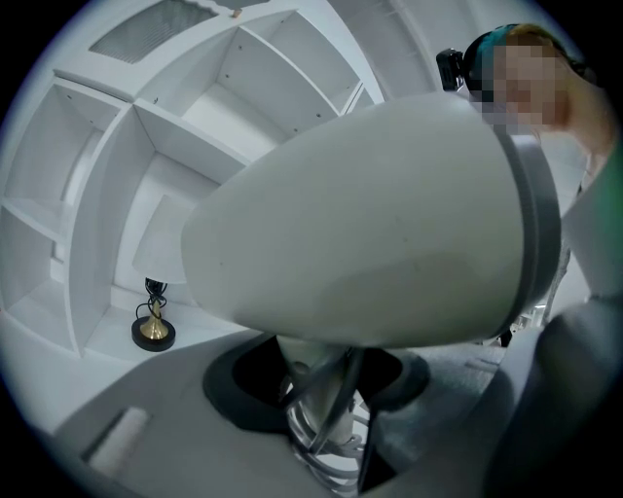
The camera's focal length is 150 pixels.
Q1. Which of the spot at (370, 217) or the spot at (212, 206) is the shorter distance from the camera?
A1. the spot at (370, 217)

Q2. What's the camera's distance to the spot at (226, 168)? A rough figure will do.
A2. 272 millimeters

Q3. Please report the distance between the lens and the spot at (202, 323). A rough figure will do.
A3. 419 millimeters

Q4. Depth estimate for the spot at (209, 304), please. A rough figure will do.
A4. 82 millimeters

Q5. Compute the depth of the spot at (216, 238) in camera coordinates. A rough figure will do.
A5. 70 millimeters

